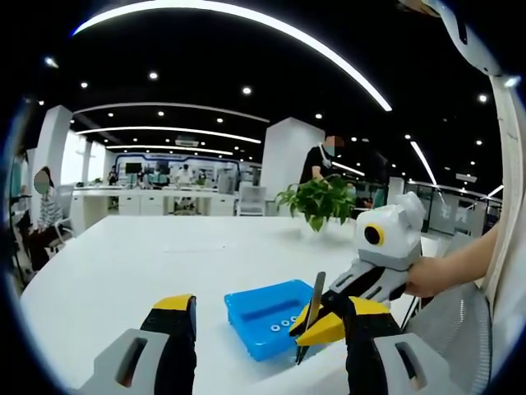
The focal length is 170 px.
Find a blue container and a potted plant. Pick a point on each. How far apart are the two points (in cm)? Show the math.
Blue container: at (261, 314), depth ≈ 28.8 cm
Potted plant: at (324, 199), depth ≈ 74.7 cm
Difference across the image ≈ 35.5 cm
Depth difference = 74.7 - 28.8 = 45.9 cm
Total distance = sqrt(difference across the image^2 + depth difference^2) = sqrt(35.5^2 + 45.9^2) = 58.0 cm
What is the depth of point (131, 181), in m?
3.832
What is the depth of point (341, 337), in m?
0.126
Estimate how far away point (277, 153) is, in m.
3.407
